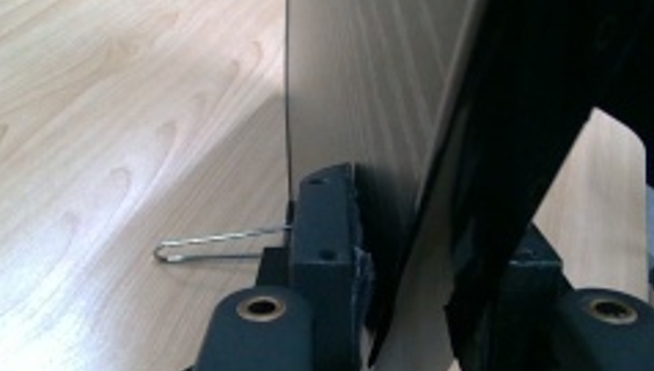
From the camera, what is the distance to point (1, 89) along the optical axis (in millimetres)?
336

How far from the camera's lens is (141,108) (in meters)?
0.368

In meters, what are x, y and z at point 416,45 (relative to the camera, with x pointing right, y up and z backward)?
(0.012, 0.018, -0.079)

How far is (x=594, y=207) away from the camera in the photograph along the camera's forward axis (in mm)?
489

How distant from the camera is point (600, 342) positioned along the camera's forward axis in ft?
0.224

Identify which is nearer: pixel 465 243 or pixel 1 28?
pixel 465 243

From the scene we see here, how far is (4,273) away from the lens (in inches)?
10.68

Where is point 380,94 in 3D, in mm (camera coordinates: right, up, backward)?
(9, 15, -99)

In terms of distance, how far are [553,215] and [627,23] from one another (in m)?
0.435

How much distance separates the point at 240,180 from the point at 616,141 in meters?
0.397

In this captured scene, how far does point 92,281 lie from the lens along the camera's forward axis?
0.934ft

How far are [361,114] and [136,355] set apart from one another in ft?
0.639

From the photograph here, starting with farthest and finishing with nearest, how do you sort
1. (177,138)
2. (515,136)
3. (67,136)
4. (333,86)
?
(177,138) > (67,136) > (333,86) > (515,136)

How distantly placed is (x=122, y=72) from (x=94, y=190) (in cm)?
9.7

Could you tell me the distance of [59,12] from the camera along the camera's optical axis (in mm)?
393

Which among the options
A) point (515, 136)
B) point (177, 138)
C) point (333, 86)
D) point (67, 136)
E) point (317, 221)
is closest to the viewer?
point (515, 136)

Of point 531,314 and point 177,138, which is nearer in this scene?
point 531,314

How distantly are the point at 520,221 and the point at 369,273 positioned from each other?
3.1 cm

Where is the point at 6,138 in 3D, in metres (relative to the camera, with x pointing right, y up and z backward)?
(-0.168, 0.024, -0.317)

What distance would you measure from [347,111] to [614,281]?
362mm

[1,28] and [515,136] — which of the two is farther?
[1,28]

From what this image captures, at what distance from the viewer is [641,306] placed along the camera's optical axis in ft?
0.249

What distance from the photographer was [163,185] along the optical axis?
337 millimetres
